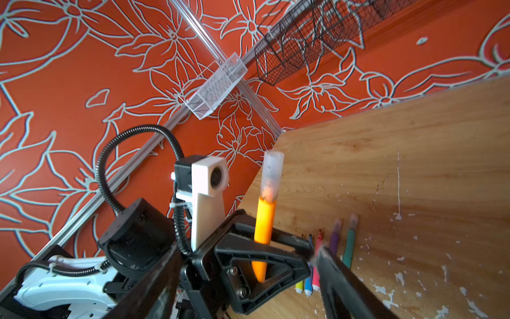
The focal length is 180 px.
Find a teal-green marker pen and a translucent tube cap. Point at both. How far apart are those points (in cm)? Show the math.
Teal-green marker pen: at (353, 219), depth: about 40.7 cm
Translucent tube cap: at (273, 157), depth: about 13.7 cm
Difference in the image plane: about 25.9 cm
Depth difference = 40.7 - 13.7 = 27.0 cm
Distance = sqrt(difference in the image plane^2 + depth difference^2) = sqrt(25.9^2 + 27.0^2) = 37.4 cm
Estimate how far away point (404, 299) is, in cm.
28.0
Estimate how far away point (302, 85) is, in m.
0.732
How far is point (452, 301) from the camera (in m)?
0.249
